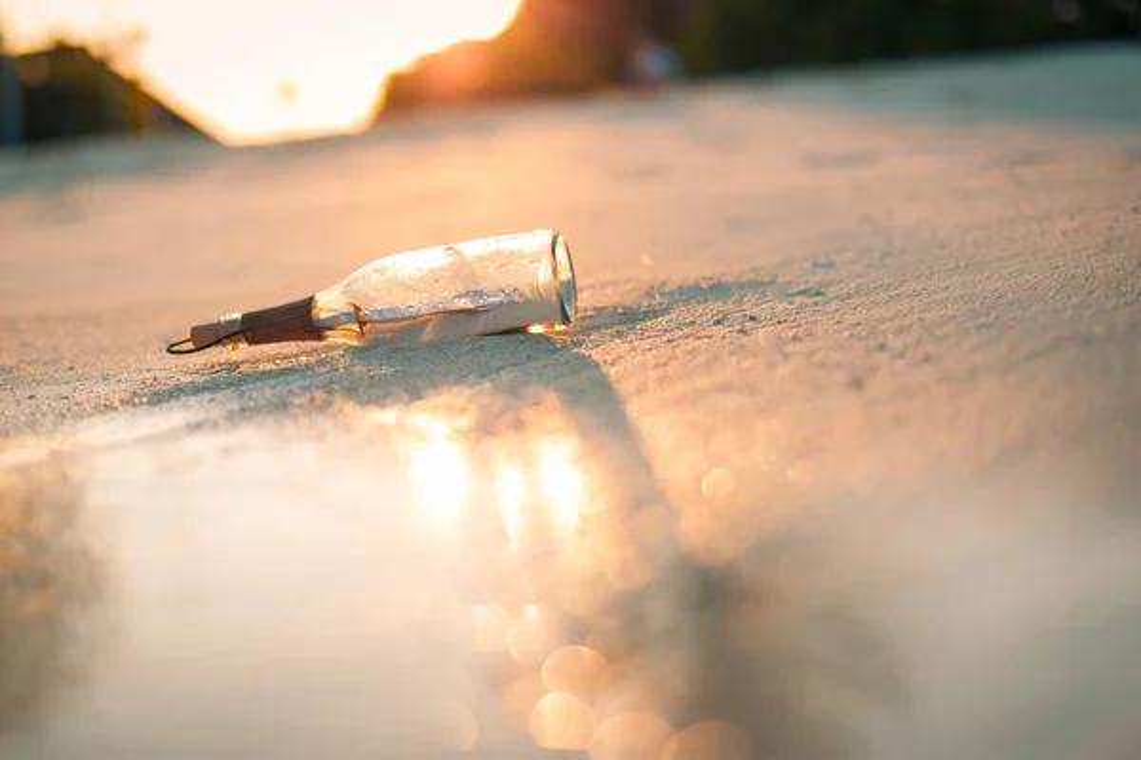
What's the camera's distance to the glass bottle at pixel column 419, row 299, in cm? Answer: Close to 85.3 cm.
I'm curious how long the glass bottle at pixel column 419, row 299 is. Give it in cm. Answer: My estimate is 21.0 cm.
